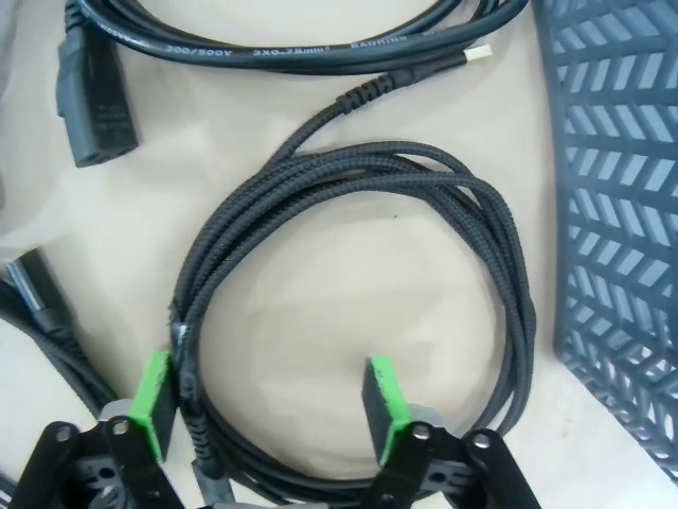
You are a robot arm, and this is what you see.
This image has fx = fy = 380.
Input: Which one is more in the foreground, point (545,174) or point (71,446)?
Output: point (71,446)
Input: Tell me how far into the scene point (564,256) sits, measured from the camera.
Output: 15.4 cm
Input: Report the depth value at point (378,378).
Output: 12.1 cm
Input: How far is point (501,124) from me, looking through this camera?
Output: 13.7 cm
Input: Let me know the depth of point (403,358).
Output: 15.7 cm
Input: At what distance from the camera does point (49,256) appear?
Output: 12.0 cm
